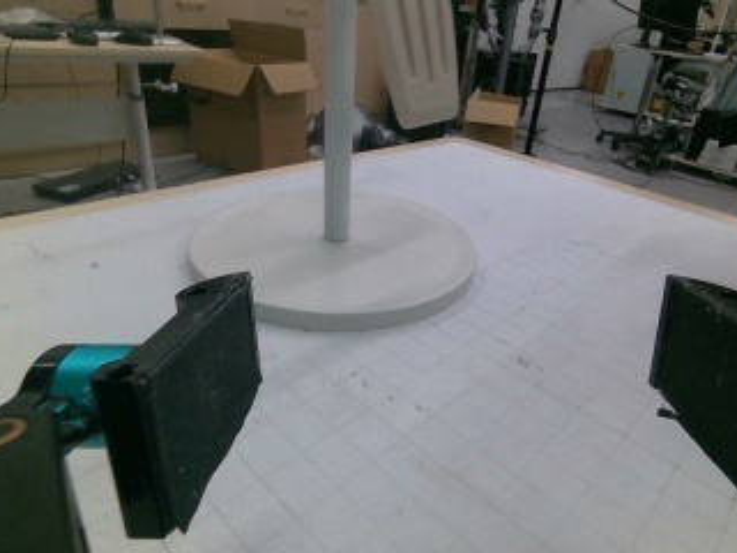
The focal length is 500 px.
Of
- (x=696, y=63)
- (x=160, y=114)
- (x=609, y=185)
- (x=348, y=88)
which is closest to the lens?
(x=348, y=88)

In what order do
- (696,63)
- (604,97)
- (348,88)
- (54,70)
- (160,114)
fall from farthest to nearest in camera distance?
(604,97)
(696,63)
(160,114)
(54,70)
(348,88)

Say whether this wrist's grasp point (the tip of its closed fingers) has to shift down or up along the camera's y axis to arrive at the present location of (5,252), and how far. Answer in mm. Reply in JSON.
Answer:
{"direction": "up", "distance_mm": 24}

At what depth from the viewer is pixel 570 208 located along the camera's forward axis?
50.1cm

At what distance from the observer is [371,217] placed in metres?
0.417

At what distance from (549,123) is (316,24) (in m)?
2.251

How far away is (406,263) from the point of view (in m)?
0.351

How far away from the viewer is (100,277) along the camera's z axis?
0.334 metres

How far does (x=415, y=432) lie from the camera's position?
22.9 centimetres

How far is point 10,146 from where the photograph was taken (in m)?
1.682

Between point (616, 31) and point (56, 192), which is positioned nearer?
point (56, 192)

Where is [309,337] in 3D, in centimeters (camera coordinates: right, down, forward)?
(-3.3, 3.5, 28.9)

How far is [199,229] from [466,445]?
255 millimetres

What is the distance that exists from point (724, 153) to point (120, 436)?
3868 millimetres

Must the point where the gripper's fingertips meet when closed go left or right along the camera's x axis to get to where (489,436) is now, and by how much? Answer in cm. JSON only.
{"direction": "right", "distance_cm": 3.8}

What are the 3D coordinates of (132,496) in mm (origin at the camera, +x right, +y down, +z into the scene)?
(-31, 29, 67)

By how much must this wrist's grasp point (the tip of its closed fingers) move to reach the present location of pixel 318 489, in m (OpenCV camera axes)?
(-0.037, 0.078, 0.088)

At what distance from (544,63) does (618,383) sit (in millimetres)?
1622

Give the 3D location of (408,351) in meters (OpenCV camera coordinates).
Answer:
(0.023, 0.042, 0.281)

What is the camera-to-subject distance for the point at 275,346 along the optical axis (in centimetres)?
27.9

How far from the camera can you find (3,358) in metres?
0.261

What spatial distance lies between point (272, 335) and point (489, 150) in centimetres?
50.1

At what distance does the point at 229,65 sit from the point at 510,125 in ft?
4.838

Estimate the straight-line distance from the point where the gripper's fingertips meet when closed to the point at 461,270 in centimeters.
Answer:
24.0

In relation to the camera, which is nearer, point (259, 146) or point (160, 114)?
point (259, 146)

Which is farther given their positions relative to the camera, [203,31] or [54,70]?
[203,31]

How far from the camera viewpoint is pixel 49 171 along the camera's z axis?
88.44 inches
